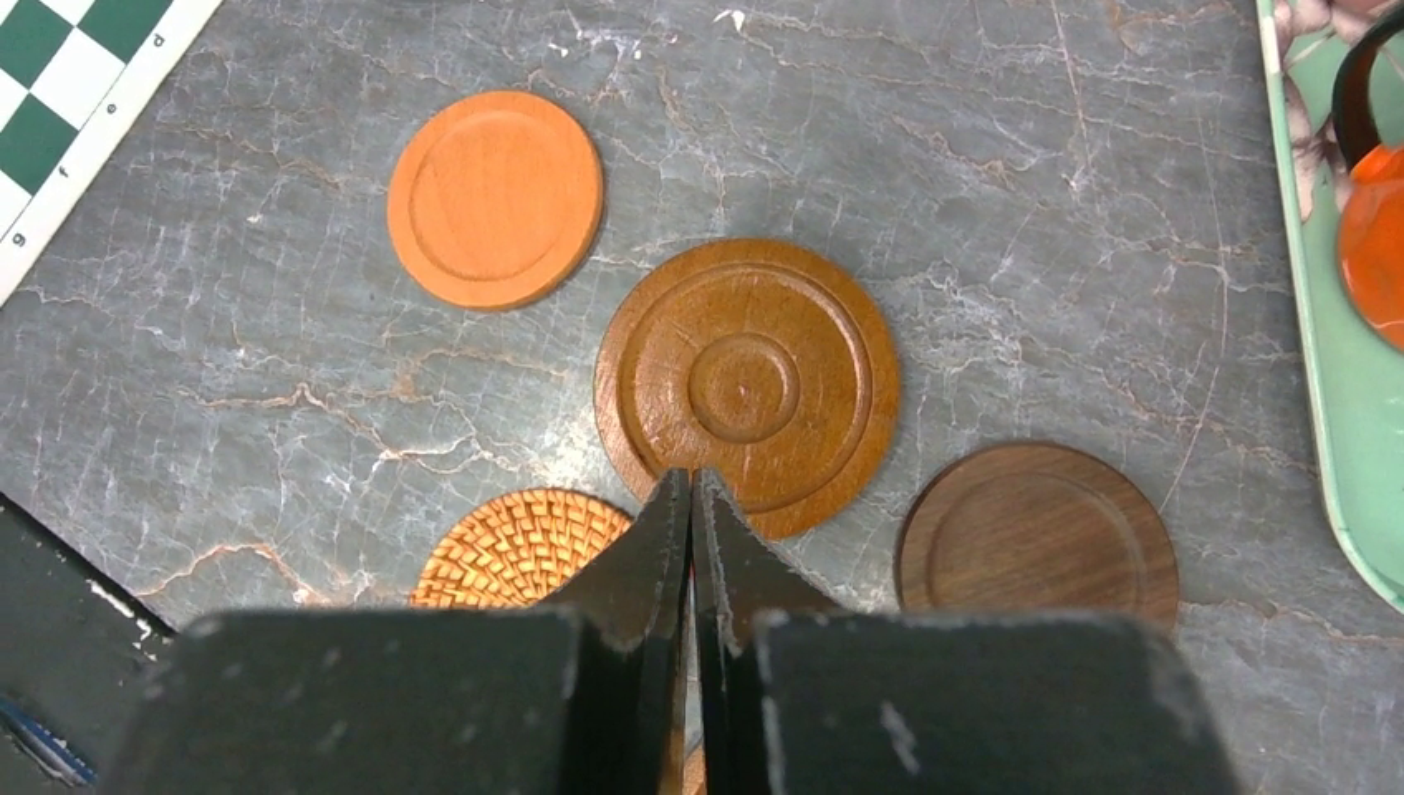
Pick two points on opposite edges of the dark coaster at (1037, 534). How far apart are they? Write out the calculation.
Real size ≈ 8.6 cm
Edges: (904, 521), (1171, 540)
Size in pixels = sqrt((1171 - 904)^2 + (540 - 521)^2) = 268 px
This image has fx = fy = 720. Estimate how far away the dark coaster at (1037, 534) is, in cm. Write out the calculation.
Depth = focal length * real size / size in pixels = 720 * 8.6 / 268 = 23.1 cm
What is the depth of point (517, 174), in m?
0.283
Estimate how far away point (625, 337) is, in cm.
26.5
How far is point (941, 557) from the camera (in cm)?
24.4
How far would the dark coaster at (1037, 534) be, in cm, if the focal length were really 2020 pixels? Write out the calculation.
Depth = focal length * real size / size in pixels = 2020 * 8.6 / 268 = 64.8 cm
